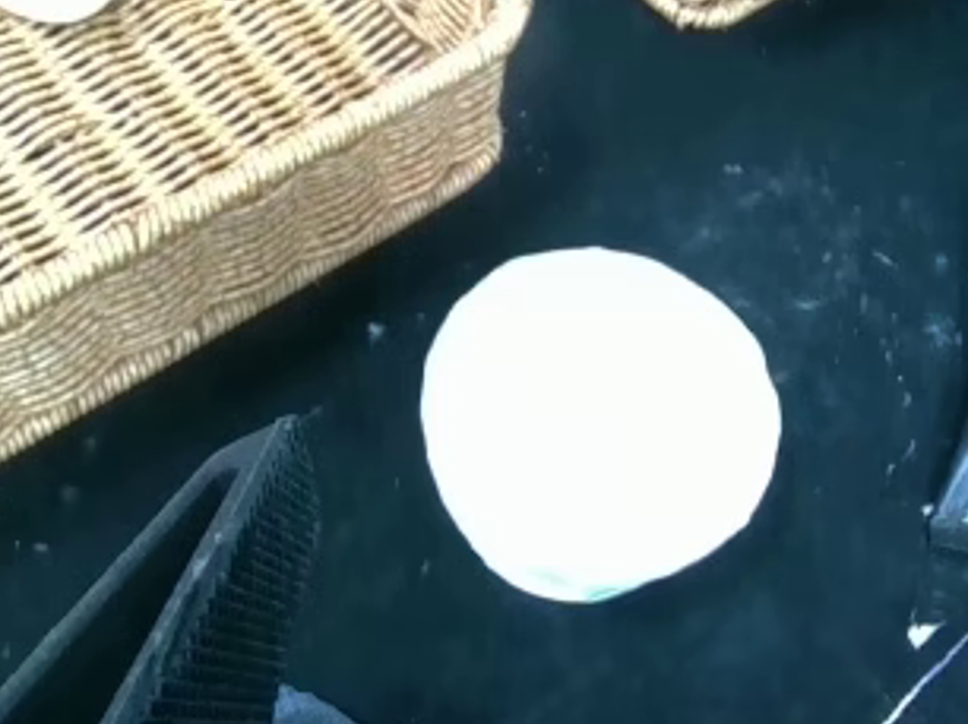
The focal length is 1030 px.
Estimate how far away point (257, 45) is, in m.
0.350
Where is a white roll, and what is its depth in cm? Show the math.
Location: (602, 409)
Endpoints: (434, 479), (761, 351)
Apparent span = √((761 - 434)² + (479 - 351)²) = 351 px
True span ≈ 10.5 cm
Depth = focal length × true span / apparent span = 1030 × 10.5 / 351 = 30.8 cm
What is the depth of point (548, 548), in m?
0.280
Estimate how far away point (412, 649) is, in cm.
29.7
